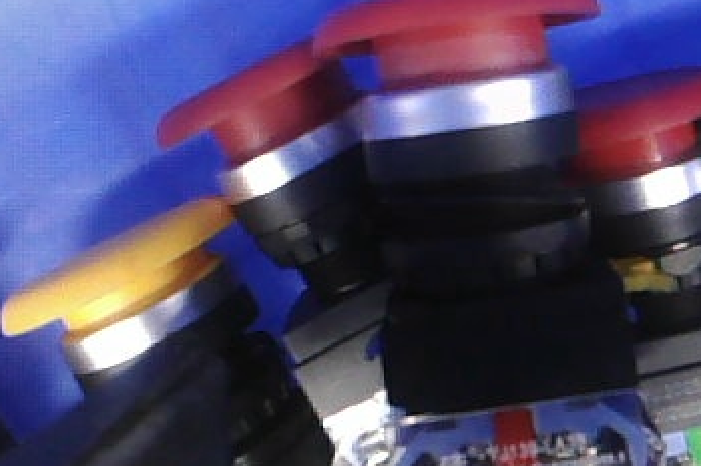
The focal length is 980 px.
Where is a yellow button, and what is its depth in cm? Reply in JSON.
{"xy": [155, 260], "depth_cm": 14.6}
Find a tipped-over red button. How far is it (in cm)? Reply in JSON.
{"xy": [637, 119], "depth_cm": 14.6}
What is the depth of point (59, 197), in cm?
17.4
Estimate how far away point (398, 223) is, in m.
0.133
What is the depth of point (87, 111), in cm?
17.4
